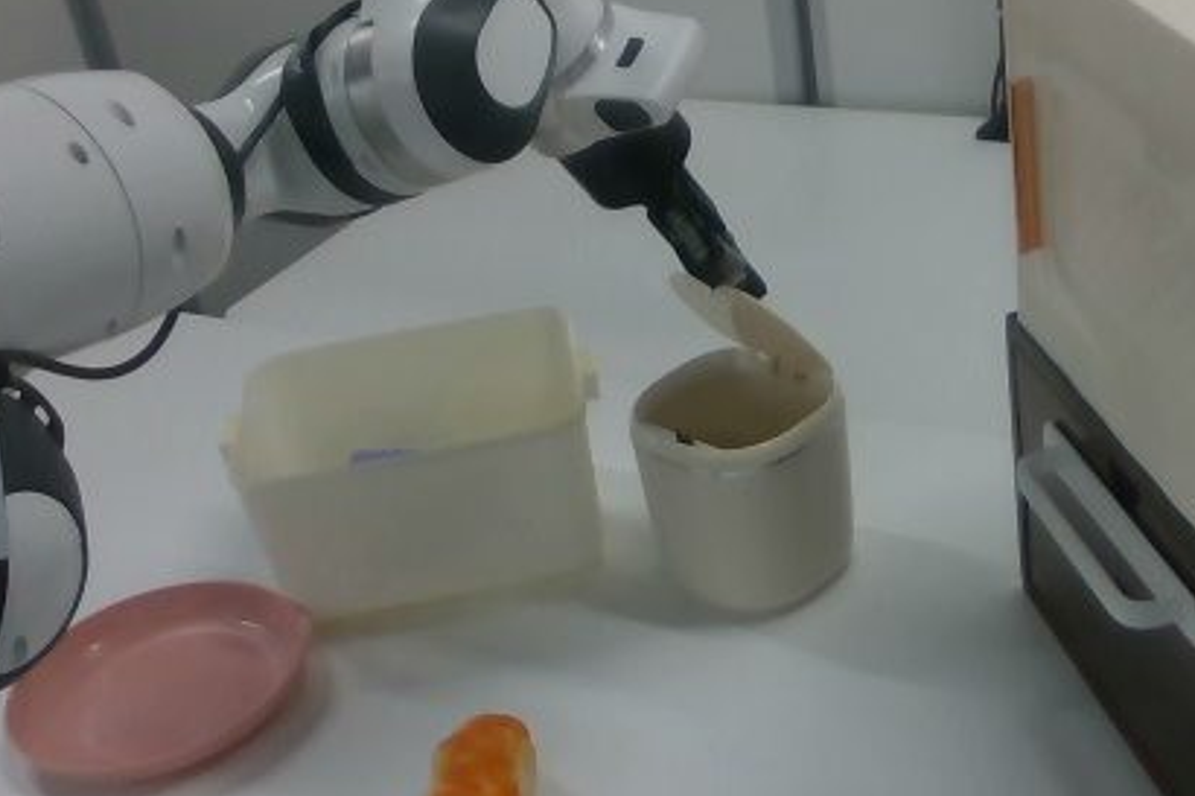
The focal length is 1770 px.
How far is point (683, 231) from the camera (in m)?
1.066
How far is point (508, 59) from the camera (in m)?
0.907
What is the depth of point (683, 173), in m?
1.102
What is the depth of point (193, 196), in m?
0.727
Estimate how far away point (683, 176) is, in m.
1.104
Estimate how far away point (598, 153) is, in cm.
102.9
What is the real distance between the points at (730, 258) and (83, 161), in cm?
47.0
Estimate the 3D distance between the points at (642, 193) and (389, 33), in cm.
20.8
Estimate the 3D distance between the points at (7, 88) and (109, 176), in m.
0.058
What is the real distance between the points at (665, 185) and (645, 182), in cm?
1.3
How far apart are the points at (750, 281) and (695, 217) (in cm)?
8.3
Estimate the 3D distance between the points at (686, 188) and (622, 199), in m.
0.047
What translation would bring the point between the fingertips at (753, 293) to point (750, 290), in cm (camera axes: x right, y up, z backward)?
-0.2, 0.0, 1.6
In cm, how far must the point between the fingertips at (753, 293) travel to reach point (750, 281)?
2.3
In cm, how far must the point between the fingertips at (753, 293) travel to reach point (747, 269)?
2.4
